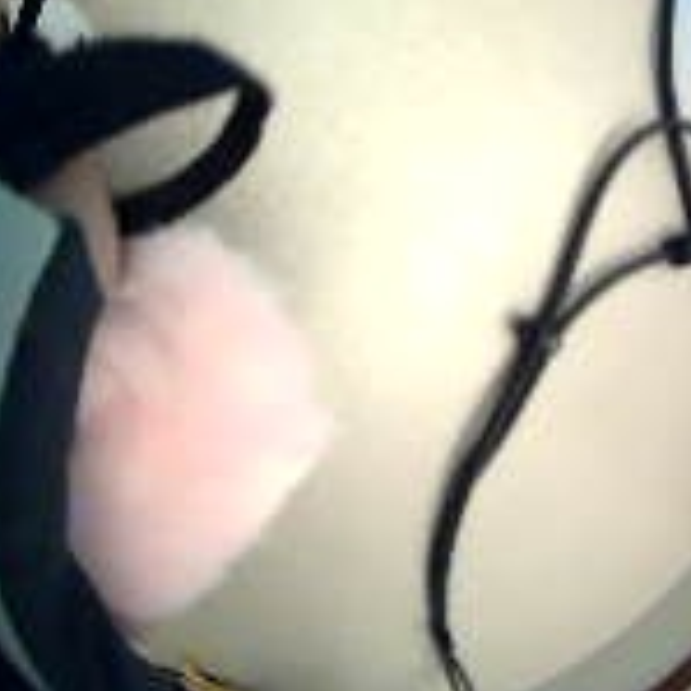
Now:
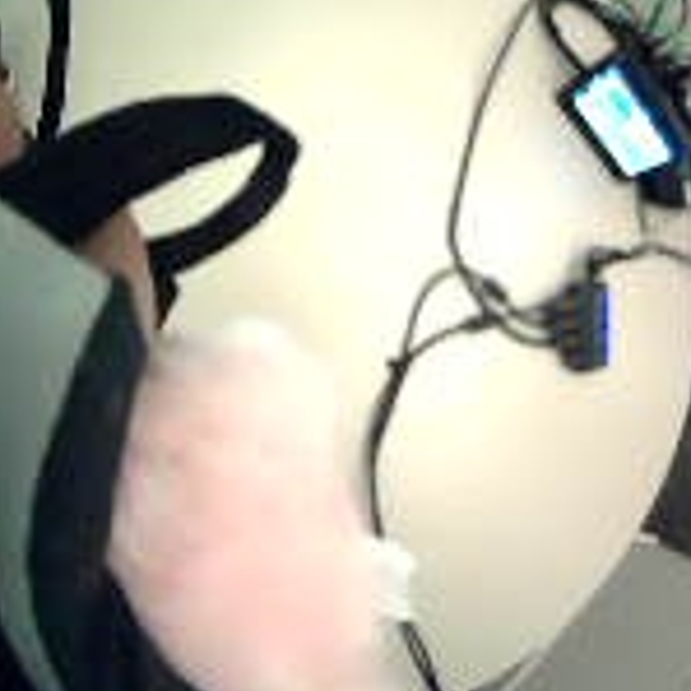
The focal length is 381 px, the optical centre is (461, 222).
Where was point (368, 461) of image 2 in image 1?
[452, 507]
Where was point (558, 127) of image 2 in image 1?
out of view
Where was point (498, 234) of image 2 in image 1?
out of view
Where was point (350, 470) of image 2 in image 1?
[413, 523]
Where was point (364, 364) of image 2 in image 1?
[482, 321]
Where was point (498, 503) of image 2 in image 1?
[619, 529]
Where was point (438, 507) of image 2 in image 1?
[542, 550]
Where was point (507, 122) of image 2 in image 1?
out of view
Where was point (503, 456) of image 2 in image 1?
[651, 469]
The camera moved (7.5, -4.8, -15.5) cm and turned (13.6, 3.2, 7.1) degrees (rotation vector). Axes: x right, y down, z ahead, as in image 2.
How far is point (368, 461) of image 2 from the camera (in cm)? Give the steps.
In image 1: (452, 507)
Lens distortion: too large to triangulate
Depth by eye: about 24.3 cm
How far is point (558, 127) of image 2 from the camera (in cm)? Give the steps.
In image 1: out of view, so can't triangulate
Depth by eye: about 36.6 cm
